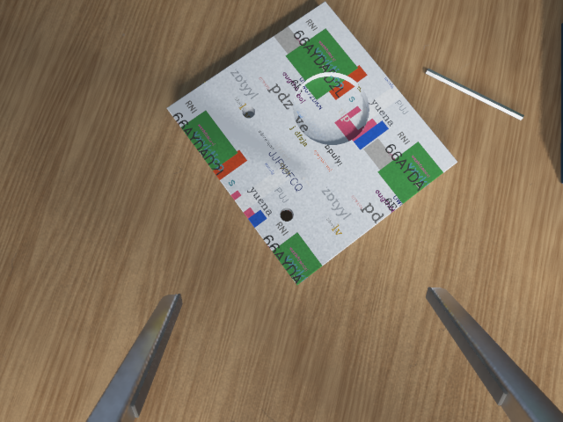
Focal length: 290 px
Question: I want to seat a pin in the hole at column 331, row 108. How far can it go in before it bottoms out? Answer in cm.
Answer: 0.5

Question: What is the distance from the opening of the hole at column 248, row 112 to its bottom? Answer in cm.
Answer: 0.7

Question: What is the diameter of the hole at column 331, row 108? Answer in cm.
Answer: 4.9

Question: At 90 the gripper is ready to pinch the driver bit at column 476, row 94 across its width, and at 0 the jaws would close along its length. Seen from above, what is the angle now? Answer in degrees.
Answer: 29

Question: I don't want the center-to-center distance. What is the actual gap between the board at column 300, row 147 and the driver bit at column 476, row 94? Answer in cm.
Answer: 3.0

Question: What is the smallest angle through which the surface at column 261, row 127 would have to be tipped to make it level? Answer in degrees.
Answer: 0

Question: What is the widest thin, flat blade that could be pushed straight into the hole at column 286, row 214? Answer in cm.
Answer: 0.8

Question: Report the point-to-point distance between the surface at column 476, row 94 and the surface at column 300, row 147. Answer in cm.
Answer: 12.8

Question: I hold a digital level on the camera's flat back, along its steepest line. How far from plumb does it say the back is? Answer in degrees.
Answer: 83

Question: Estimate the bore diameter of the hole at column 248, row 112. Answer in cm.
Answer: 0.8

